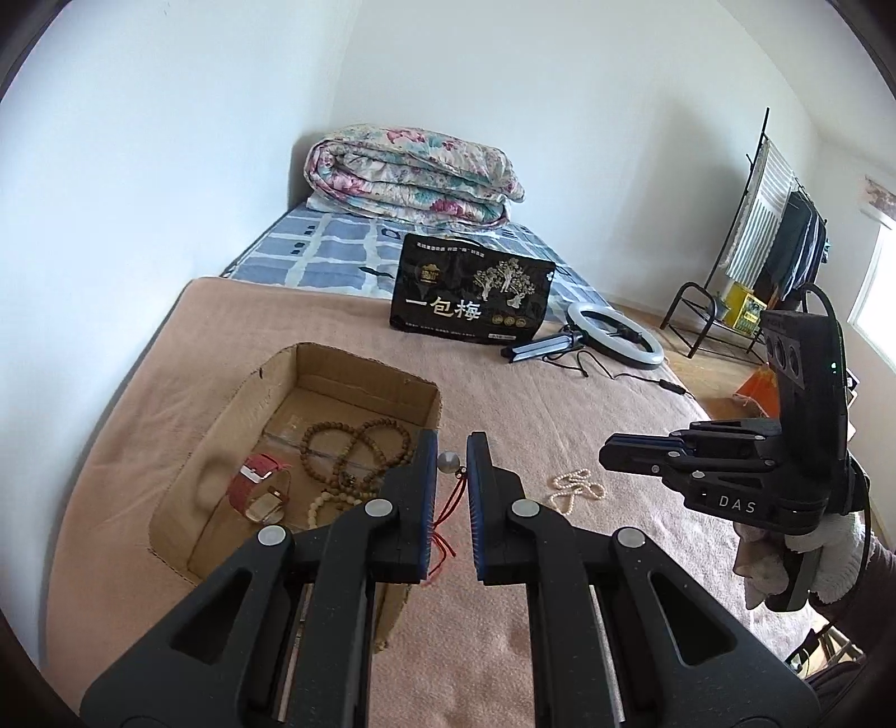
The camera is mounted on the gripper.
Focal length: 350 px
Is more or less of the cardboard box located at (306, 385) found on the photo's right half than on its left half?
Less.

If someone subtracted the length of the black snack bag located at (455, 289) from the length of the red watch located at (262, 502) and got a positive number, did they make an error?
Yes.

